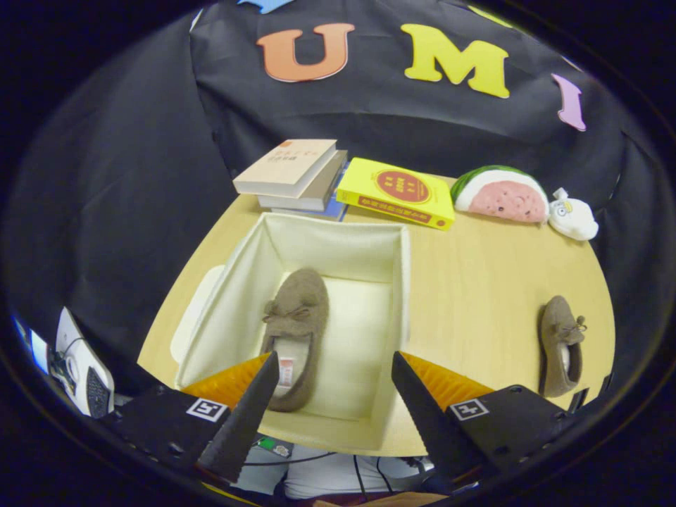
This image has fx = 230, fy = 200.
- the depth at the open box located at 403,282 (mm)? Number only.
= 213
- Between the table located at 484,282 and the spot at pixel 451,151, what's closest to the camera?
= table located at 484,282
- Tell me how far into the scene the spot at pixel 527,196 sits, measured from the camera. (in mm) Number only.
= 412
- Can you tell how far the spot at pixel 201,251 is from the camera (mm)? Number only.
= 460
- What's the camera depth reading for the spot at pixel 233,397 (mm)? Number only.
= 76
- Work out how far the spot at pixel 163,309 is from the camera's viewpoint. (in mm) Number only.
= 347
